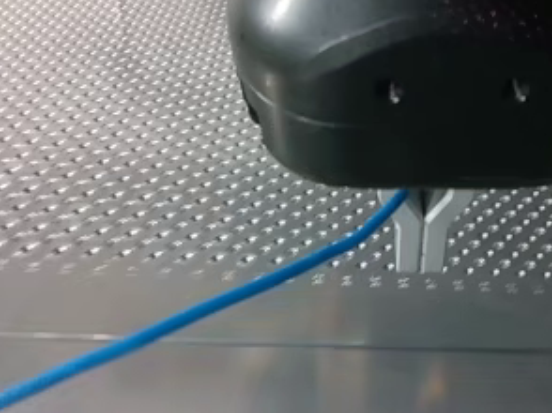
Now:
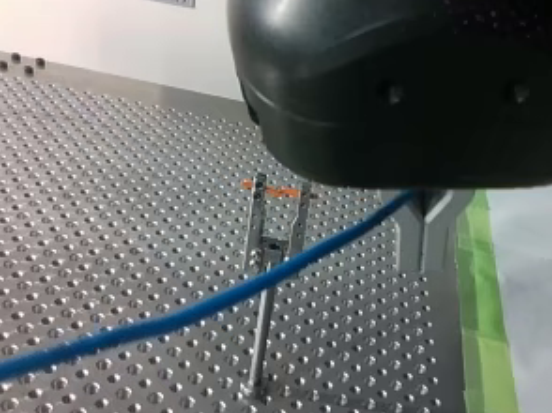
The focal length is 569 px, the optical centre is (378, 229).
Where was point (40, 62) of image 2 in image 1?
out of view
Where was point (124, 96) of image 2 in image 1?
out of view
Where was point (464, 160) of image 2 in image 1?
on the gripper
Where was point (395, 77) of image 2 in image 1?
on the gripper
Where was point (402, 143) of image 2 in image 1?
on the gripper
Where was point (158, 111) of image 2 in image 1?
out of view
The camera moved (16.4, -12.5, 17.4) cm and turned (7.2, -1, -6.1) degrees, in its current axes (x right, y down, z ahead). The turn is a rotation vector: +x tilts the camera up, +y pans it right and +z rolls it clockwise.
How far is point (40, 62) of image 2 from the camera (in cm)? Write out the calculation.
Match in image 1: out of view, so can't triangulate
Depth by eye: about 71.9 cm
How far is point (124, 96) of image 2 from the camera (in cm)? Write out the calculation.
Match in image 1: out of view, so can't triangulate
Depth by eye: about 69.8 cm
